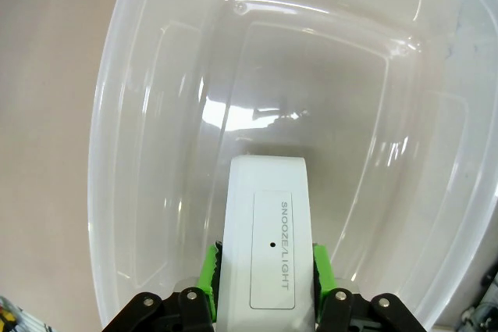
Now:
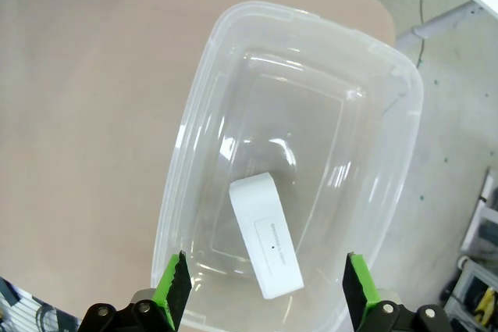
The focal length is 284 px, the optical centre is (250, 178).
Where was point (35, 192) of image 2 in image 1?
[3, 205]
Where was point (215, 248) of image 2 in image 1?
hidden
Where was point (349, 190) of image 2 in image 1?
[399, 196]
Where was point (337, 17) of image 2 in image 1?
out of view
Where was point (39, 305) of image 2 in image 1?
hidden
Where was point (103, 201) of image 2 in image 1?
[67, 217]
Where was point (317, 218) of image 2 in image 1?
[351, 237]
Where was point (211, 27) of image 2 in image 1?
out of view
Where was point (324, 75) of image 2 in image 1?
[354, 18]
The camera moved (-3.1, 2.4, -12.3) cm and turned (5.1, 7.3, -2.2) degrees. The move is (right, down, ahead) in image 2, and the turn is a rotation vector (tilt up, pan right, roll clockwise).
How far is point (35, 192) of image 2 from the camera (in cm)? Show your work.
In image 1: (3, 205)
Lens distortion: too large to triangulate
Depth ≈ 35.1 cm
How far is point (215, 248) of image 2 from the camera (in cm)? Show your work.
In image 1: hidden, so can't triangulate
Depth ≈ 36.7 cm
